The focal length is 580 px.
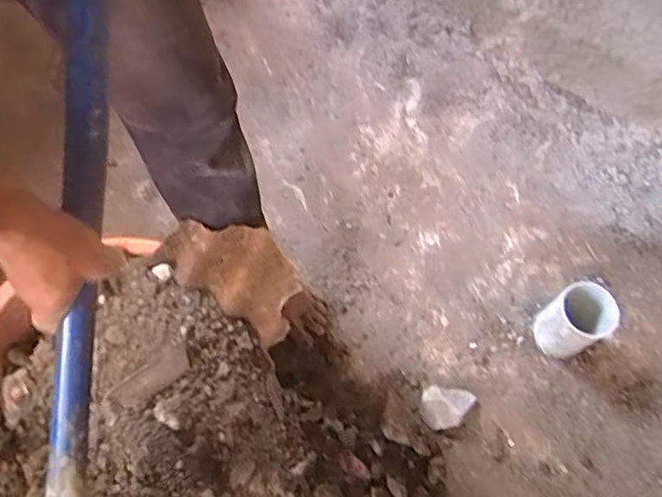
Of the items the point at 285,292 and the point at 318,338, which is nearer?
the point at 285,292

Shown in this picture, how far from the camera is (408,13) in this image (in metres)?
1.238

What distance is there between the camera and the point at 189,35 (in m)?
0.596

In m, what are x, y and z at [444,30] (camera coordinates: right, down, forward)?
(0.239, -0.459, 1.218)

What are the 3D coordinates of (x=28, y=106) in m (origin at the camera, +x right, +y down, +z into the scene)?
(-0.647, -0.305, 1.236)

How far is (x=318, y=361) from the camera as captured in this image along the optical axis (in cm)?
97.4

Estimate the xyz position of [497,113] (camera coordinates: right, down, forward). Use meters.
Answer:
(0.339, -0.275, 1.180)

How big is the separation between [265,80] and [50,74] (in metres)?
0.466

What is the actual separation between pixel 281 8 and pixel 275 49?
11.9 cm

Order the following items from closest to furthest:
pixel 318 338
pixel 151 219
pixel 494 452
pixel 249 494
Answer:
pixel 249 494 → pixel 494 452 → pixel 318 338 → pixel 151 219

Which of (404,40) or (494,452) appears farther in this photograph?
(404,40)

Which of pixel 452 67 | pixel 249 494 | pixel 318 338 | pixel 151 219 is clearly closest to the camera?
pixel 249 494

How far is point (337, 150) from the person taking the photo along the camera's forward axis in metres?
1.167

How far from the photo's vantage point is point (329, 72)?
1.250m

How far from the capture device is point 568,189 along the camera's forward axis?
3.579ft

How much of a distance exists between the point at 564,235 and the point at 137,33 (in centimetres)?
80.6

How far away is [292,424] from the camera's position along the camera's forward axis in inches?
34.27

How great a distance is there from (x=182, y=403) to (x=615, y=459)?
64.4 centimetres

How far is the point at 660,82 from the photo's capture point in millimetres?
1012

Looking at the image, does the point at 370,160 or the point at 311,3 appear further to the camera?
the point at 311,3

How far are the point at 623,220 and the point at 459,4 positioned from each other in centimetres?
53.0

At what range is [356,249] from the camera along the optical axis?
3.540ft

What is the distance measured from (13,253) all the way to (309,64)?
94.5 cm
